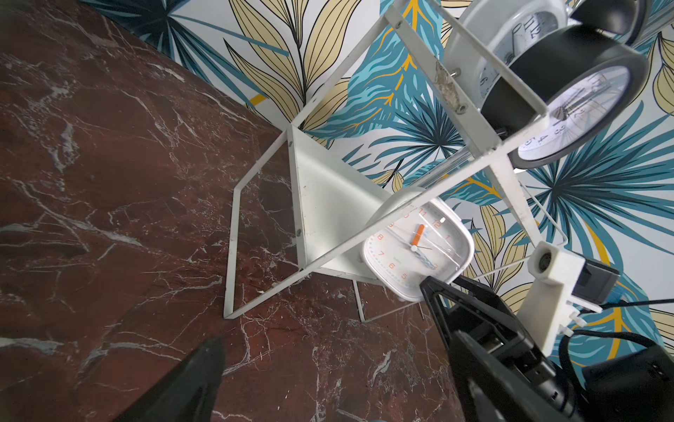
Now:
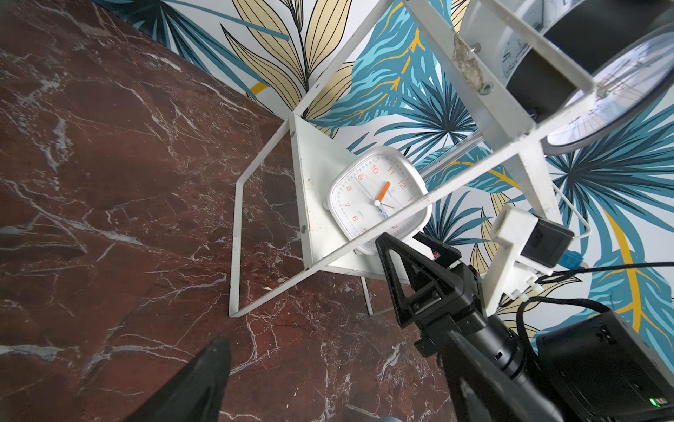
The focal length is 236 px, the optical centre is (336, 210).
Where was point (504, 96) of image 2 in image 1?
[477, 116]
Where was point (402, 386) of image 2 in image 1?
[392, 393]
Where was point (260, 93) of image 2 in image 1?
[260, 104]
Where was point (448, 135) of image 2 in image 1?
[439, 149]
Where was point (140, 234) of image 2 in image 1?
[140, 235]
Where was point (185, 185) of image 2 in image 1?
[185, 190]
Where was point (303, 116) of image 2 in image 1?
[301, 127]
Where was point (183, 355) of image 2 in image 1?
[177, 354]
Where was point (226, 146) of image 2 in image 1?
[225, 154]
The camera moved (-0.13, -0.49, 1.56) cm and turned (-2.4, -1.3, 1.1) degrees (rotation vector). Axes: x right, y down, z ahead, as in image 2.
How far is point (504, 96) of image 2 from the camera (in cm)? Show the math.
Match in image 1: (477, 116)
Lens distortion: small, but non-square pixels can throw off triangulation
Depth ≈ 13.0 cm
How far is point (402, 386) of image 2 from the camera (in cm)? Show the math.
Match in image 1: (392, 393)
Lens distortion: small, but non-square pixels can throw off triangulation
Depth ≈ 45.1 cm
